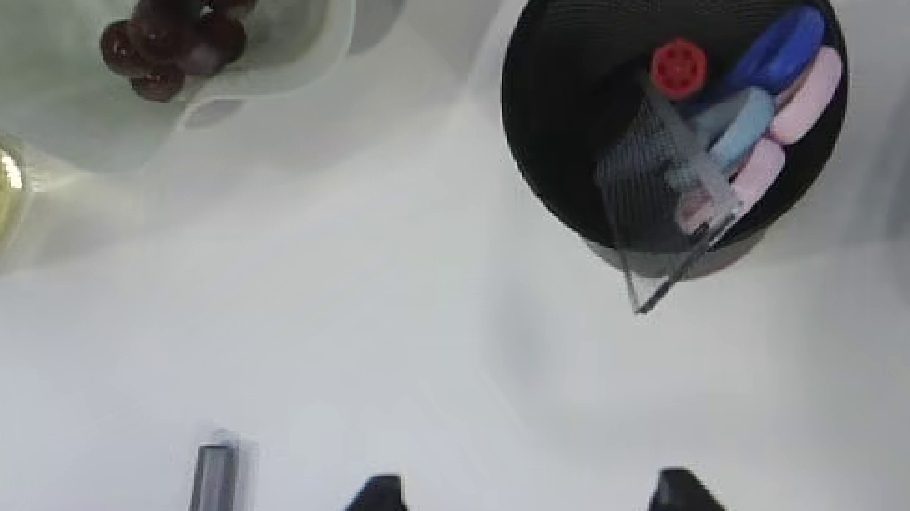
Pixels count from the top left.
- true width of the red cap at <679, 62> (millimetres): 12
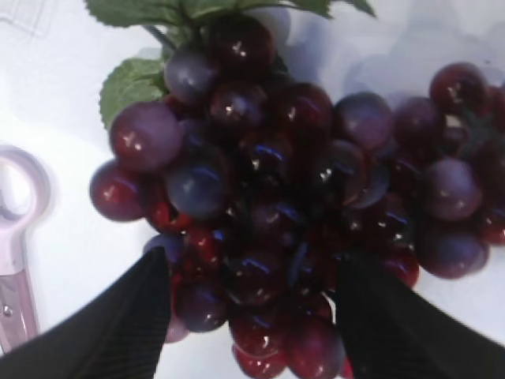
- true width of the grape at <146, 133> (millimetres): 18
